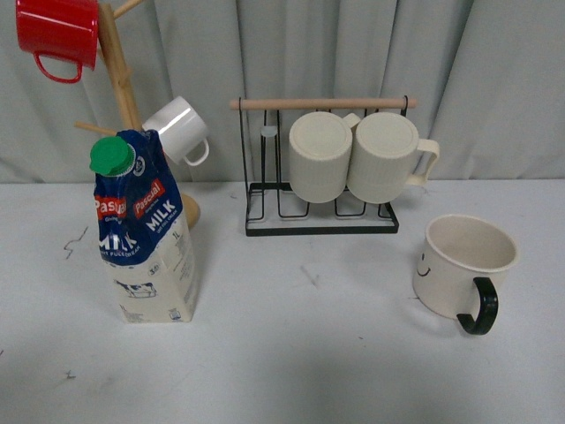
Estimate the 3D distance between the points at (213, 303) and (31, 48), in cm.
32.7
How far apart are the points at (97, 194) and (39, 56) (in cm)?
19.7
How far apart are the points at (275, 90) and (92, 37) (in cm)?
25.4
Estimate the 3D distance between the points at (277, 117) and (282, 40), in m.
0.106
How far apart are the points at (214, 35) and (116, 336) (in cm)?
38.6
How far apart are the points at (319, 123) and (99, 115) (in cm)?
33.4
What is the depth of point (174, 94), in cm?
50.6
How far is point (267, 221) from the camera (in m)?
0.536
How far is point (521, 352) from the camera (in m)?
0.374
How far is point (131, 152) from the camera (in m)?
0.282
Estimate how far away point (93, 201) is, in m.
0.287
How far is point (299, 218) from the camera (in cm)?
53.7
